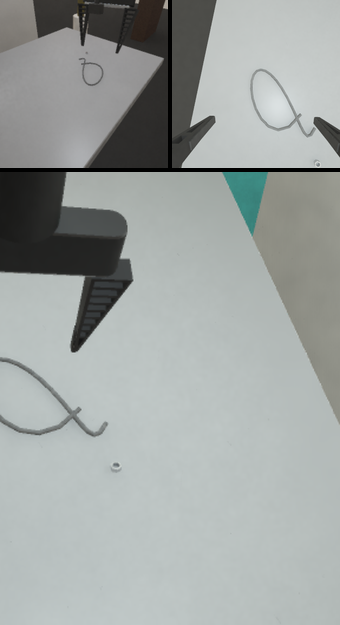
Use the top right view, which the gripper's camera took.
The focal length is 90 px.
the nut at (317, 165) along-axis offset from the jaw tips:
1.4 inches
the nut at (317, 165) lateral offset from jaws:
right by 3.6 inches
